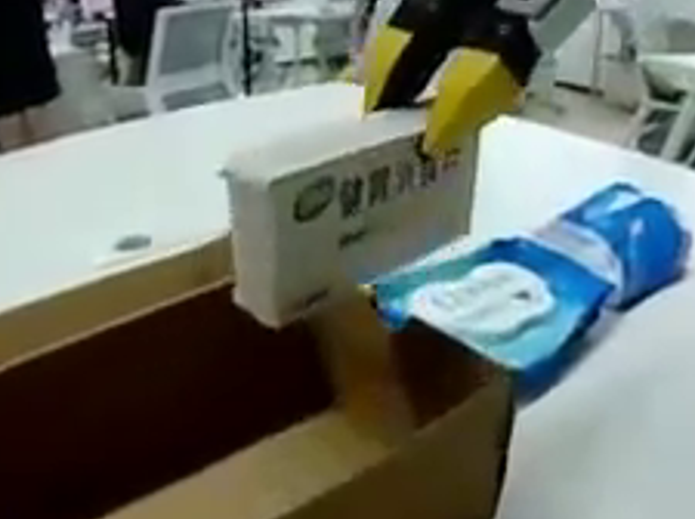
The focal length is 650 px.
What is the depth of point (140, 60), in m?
2.496
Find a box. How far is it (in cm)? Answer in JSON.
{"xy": [341, 202], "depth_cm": 23.9}
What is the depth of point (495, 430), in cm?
26.4
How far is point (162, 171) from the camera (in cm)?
81.3
